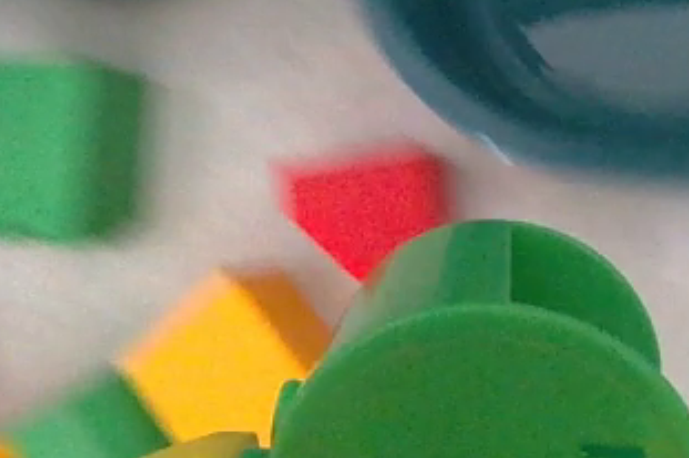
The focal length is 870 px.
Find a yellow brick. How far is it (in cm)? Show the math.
Location: (207, 370)
Edge pixels: (163, 428), (304, 300)
Size in pixels = sqrt((304 - 163)^2 + (428 - 300)^2) = 190 px
True size: about 4.2 cm
Depth = focal length * true size / size in pixels = 870 * 4.2 / 190 = 19.2 cm
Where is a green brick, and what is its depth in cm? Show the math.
Location: (54, 125)
Edge pixels: (45, 237), (61, 61)
Size in pixels = sqrt((61 - 45)^2 + (237 - 61)^2) = 177 px
True size: about 4.0 cm
Depth = focal length * true size / size in pixels = 870 * 4.0 / 177 = 19.7 cm
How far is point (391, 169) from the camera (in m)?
0.181
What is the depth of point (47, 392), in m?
0.225
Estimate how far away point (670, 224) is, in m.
0.201
